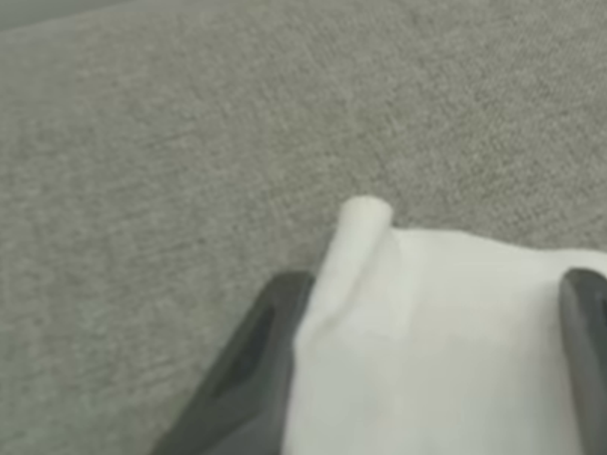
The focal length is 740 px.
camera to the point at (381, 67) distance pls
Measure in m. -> 0.132 metres
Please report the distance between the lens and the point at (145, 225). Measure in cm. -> 11.5 centimetres
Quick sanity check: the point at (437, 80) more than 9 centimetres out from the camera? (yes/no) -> yes
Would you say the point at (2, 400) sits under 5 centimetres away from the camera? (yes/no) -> no
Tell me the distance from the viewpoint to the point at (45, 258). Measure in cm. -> 11.4 centimetres
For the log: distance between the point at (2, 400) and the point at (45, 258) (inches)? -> 0.9 inches
